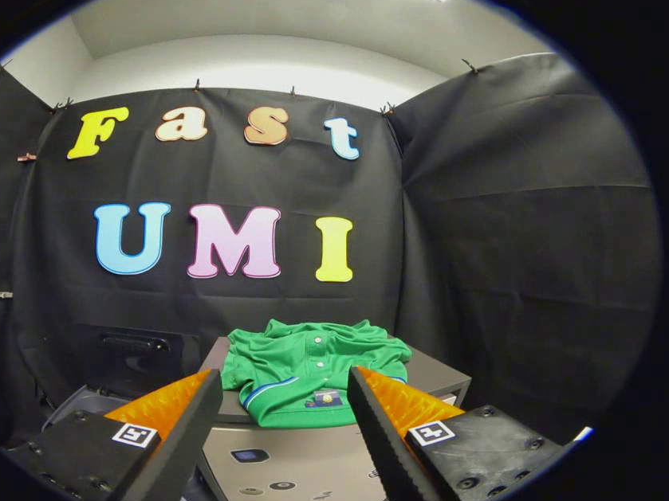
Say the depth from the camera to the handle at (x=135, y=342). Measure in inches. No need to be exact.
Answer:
About 17in from the camera.
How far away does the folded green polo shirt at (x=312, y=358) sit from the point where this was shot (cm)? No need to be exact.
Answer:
Its depth is about 36cm.
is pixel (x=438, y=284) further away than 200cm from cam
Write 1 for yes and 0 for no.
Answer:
0
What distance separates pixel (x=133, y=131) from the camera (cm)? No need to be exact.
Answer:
80cm, roughly.
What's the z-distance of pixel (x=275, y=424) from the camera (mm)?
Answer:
I'd say 214mm.
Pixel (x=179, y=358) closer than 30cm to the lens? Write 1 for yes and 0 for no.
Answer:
0
